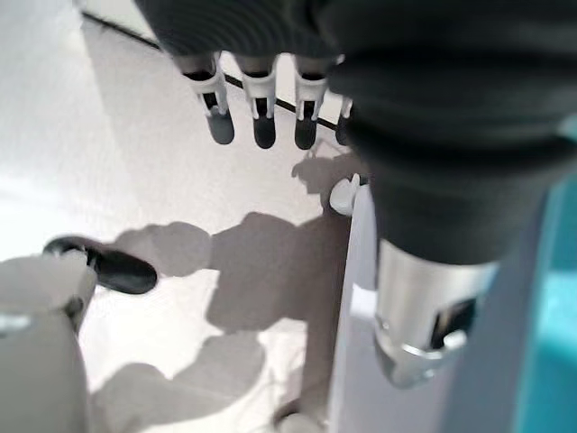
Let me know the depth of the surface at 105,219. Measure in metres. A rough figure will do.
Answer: 0.52
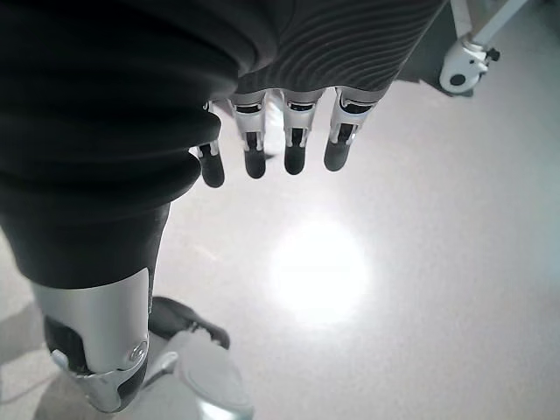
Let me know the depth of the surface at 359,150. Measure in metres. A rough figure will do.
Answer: 0.68
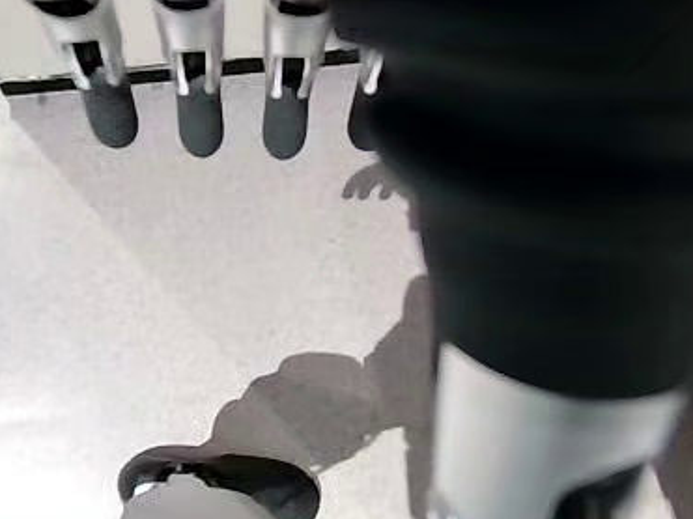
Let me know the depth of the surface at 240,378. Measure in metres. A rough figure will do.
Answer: 0.55
